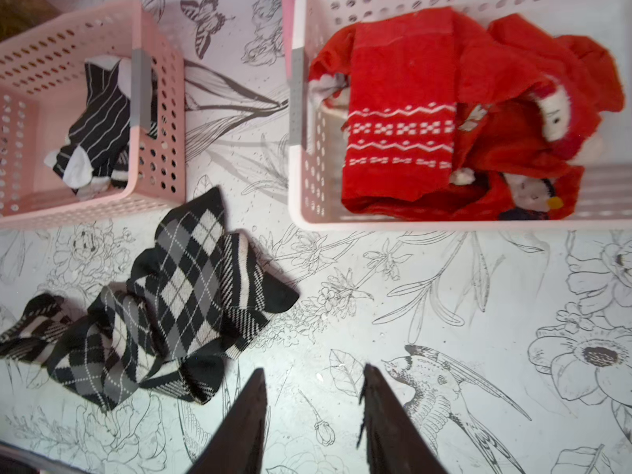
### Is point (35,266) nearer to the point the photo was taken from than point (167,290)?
no

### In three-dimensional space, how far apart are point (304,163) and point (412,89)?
~9.5 centimeters

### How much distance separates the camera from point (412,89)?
~19.4 centimeters

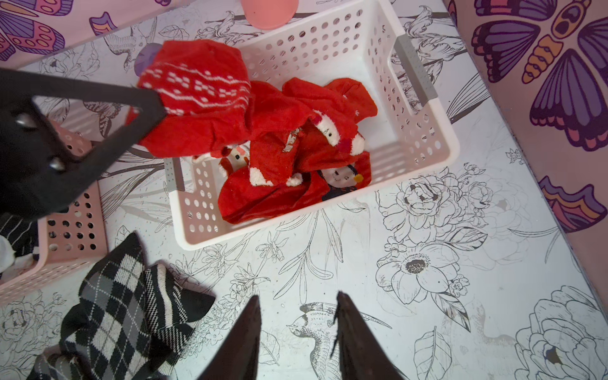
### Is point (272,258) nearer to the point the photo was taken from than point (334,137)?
no

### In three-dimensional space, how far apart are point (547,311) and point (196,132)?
~39.4 centimeters

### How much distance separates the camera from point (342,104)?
~26.3 centimeters

